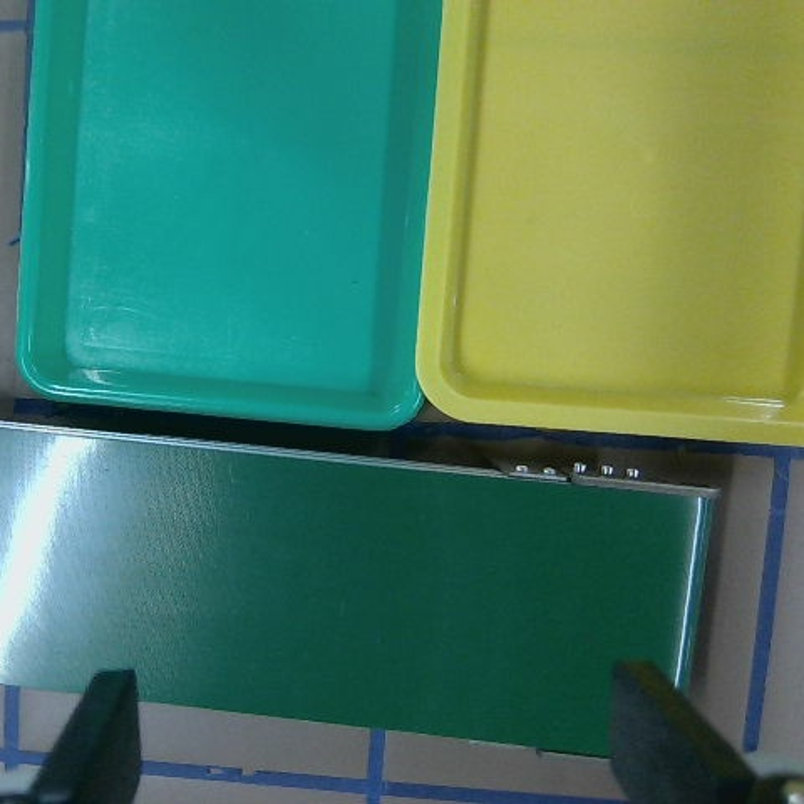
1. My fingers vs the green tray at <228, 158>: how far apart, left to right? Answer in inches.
Centering the tool tip on the green tray at <228, 158> calls for a sideways translation of 2.5 inches left.
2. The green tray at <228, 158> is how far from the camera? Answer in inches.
The camera sees the green tray at <228, 158> at a depth of 19.0 inches.
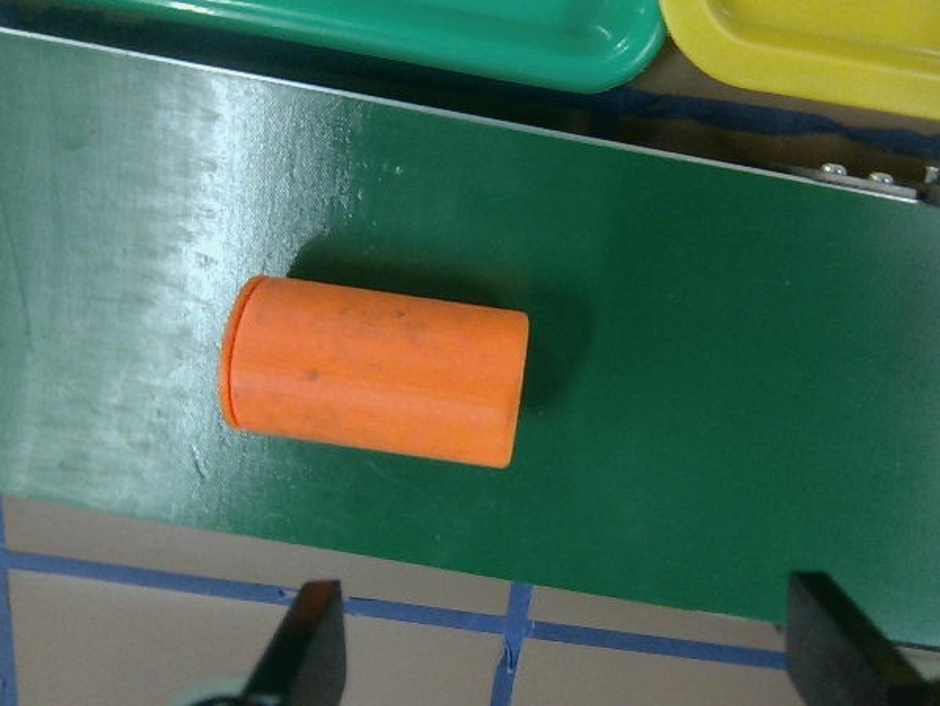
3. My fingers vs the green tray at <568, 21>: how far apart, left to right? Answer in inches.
Centering the tool tip on the green tray at <568, 21> calls for a sideways translation of 0.4 inches right.
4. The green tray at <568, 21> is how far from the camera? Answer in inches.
The camera sees the green tray at <568, 21> at a depth of 10.4 inches.
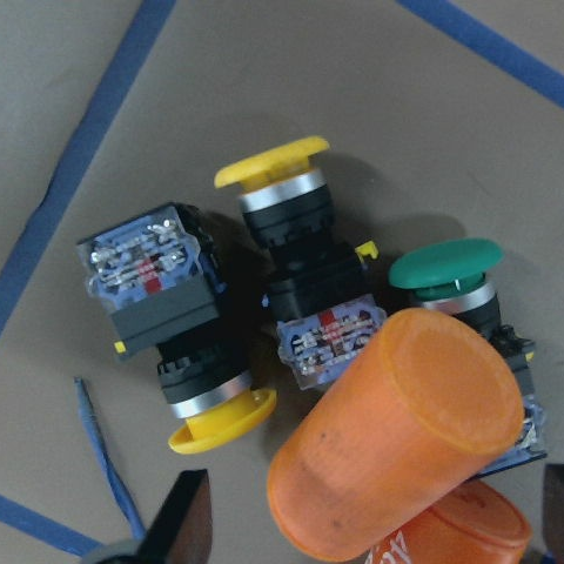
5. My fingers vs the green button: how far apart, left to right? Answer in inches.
Centering the tool tip on the green button calls for a sideways translation of 1.0 inches right.
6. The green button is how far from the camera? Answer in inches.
The camera sees the green button at a depth of 6.8 inches.
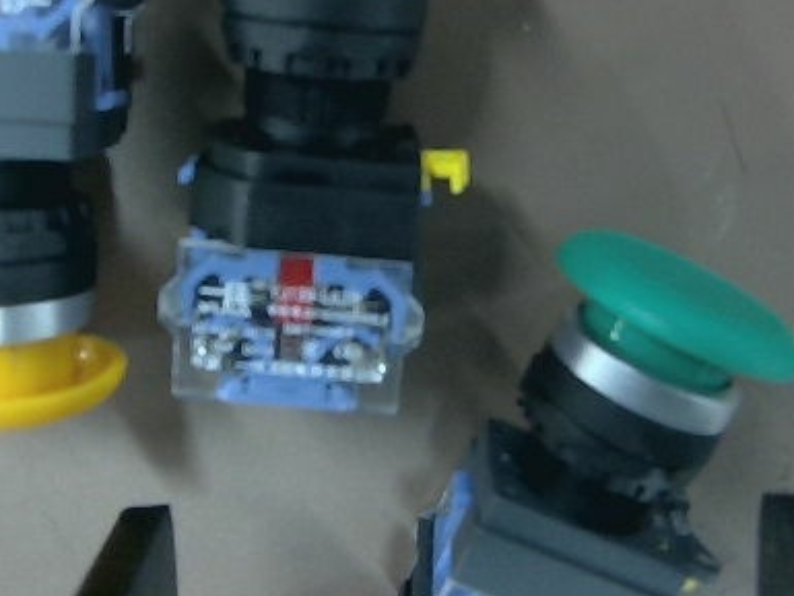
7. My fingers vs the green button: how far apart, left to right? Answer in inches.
Centering the tool tip on the green button calls for a sideways translation of 1.0 inches right.
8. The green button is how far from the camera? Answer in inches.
The camera sees the green button at a depth of 5.1 inches.
